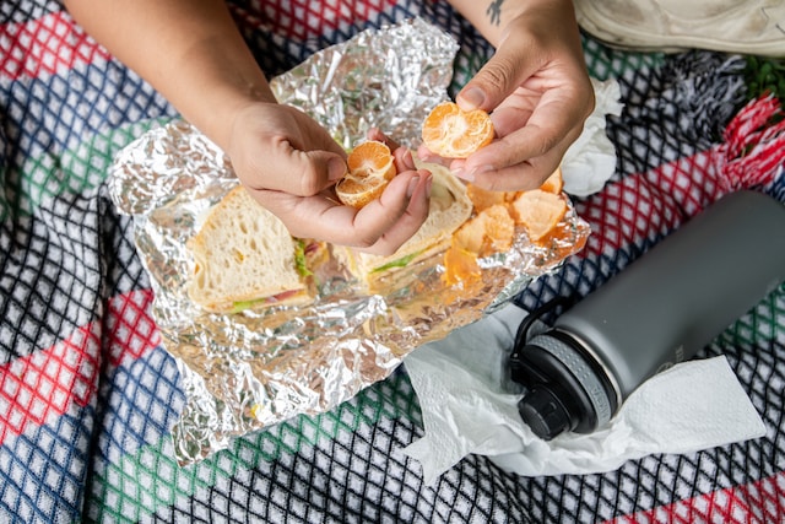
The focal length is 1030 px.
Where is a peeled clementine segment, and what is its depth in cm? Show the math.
Location: (456, 130)
Edge pixels: (422, 131), (492, 130)
Size in pixels = √((492 − 422)² + (131 − 130)²) = 70 px
Real size ≈ 4.8 cm
Depth = focal length × real size ÷ size in pixels = 1030 × 4.8 ÷ 70 = 70.6 cm
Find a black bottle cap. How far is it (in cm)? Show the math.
Location: (543, 412)
Edge pixels: (525, 394), (562, 431)
Size in pixels = √((562 − 525)² + (431 − 394)²) = 52 px
Real size ≈ 4.0 cm
Depth = focal length × real size ÷ size in pixels = 1030 × 4.0 ÷ 52 = 79.2 cm
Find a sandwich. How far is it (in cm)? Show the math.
Location: (425, 237)
Edge pixels: (357, 280), (465, 190)
Size in pixels = √((465 − 357)² + (280 − 190)²) = 141 px
Real size ≈ 11.5 cm
Depth = focal length × real size ÷ size in pixels = 1030 × 11.5 ÷ 141 = 84.0 cm
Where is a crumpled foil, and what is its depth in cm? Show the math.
Location: (341, 314)
Edge pixels: (176, 454), (455, 46)
Size in pixels = √((455 − 176)² + (454 − 46)²) = 494 px
Real size ≈ 40.6 cm
Depth = focal length × real size ÷ size in pixels = 1030 × 40.6 ÷ 494 = 84.7 cm
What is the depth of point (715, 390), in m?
0.790
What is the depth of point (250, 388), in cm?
80.8
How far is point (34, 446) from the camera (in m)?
0.800
